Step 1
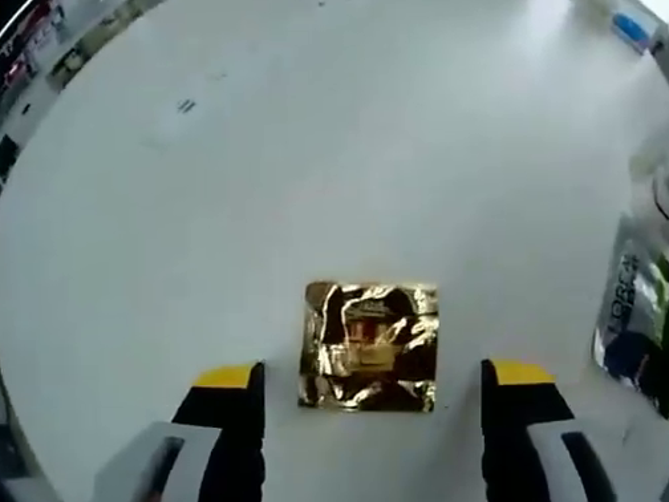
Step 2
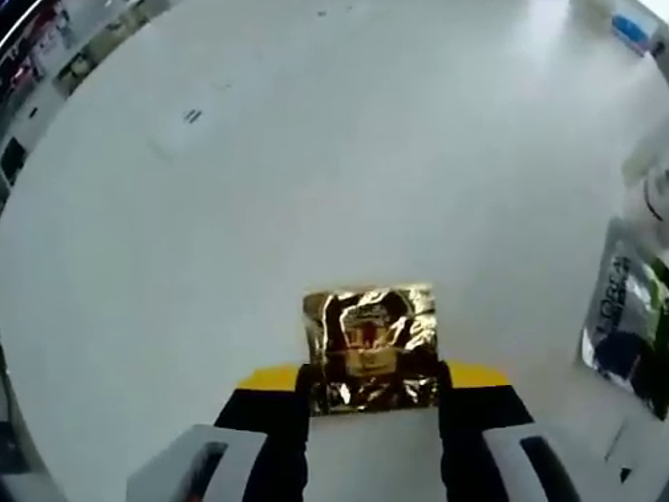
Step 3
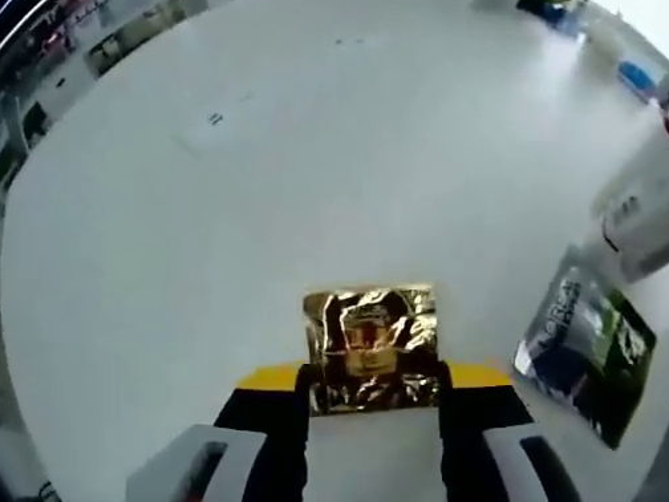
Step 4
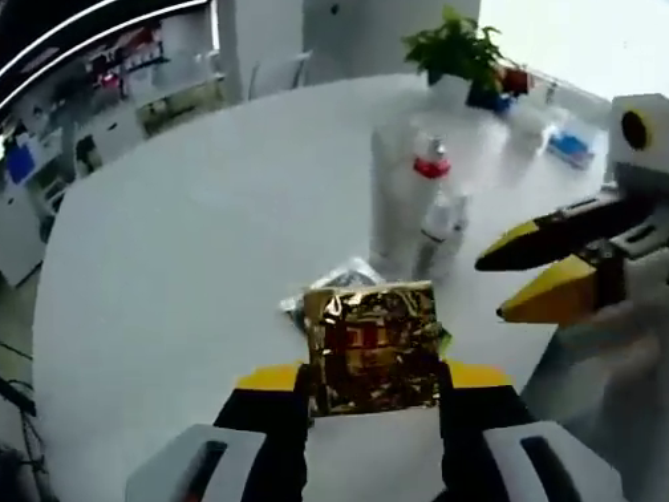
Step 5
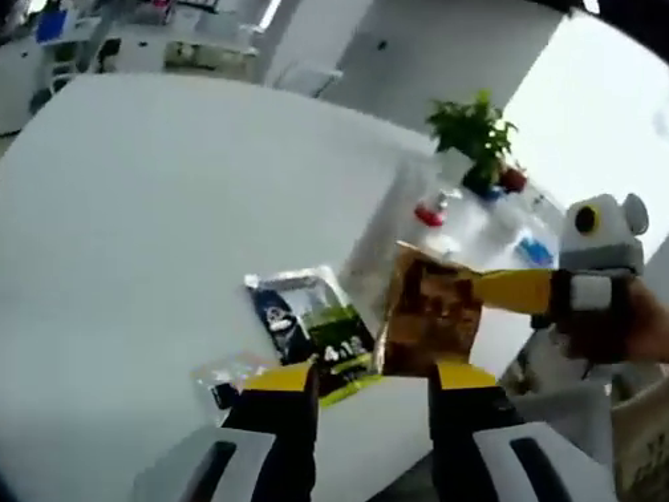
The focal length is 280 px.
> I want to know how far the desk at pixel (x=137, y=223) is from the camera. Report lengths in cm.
Maybe 29.0cm.
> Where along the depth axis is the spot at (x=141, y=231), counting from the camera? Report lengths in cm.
28.6cm from the camera.
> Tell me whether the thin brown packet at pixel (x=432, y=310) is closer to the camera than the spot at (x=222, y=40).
Yes
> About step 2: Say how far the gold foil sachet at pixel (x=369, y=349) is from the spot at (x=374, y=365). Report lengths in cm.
About 0.8cm, straight-line.
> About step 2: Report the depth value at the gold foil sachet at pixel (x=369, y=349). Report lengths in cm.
I'd estimate 12.3cm.
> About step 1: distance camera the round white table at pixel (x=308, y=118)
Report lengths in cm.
Depth: 17.2cm.
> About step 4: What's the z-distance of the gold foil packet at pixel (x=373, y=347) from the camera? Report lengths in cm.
Close to 12.3cm.
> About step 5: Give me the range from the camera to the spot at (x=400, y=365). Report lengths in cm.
Somewhere near 11.9cm.
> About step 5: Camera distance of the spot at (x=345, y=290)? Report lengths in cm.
It's about 35.9cm away.
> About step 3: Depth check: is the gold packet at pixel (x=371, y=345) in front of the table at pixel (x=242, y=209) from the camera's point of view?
Yes
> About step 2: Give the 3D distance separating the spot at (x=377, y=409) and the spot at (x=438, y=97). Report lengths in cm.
Around 21.4cm, point to point.
